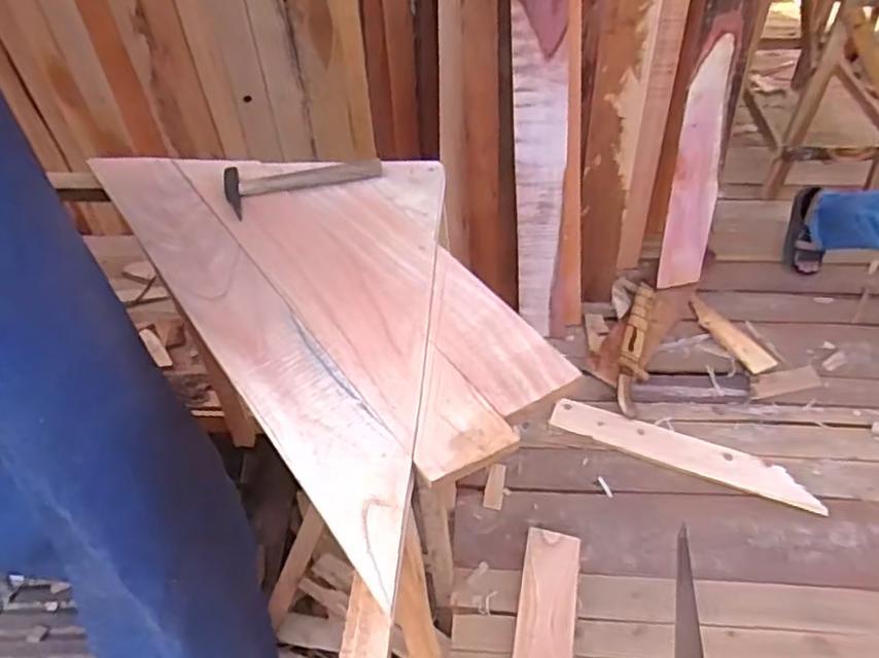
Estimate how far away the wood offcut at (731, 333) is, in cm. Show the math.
Edge pixels: (691, 298), (769, 370)
Real size ≈ 29.3 cm
Apparent size = √((769 − 691)² + (370 − 298)²) = 106 px
Focal length ≈ 660 px
Distance = focal length × real size / apparent size = 660 × 29.3 / 106 = 182.4 cm
